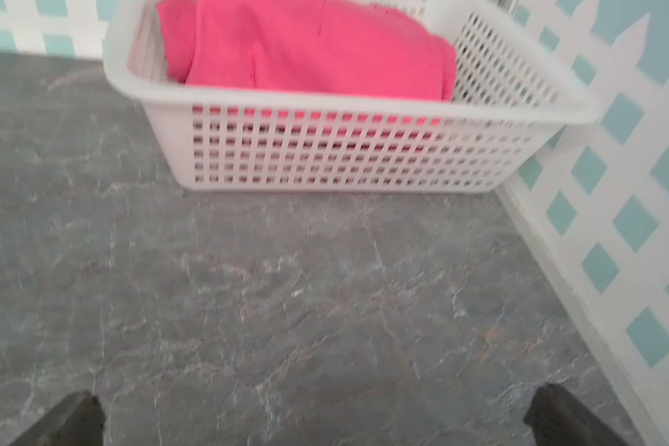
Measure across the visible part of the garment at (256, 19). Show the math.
Physical span ≈ 23.8 cm
Edges: (158, 13), (426, 30)
Span in pixels = √((426 − 158)² + (30 − 13)²) = 269 px
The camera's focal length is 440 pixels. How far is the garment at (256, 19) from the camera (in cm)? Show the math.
Depth = focal length × physical span ÷ span in pixels = 440 × 23.8 ÷ 269 = 38.9 cm
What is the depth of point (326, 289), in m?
0.307
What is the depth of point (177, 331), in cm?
26.7
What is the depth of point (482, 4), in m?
0.478
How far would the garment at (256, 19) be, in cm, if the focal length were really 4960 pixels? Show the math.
Depth = focal length × physical span ÷ span in pixels = 4960 × 23.8 ÷ 269 = 438.8 cm
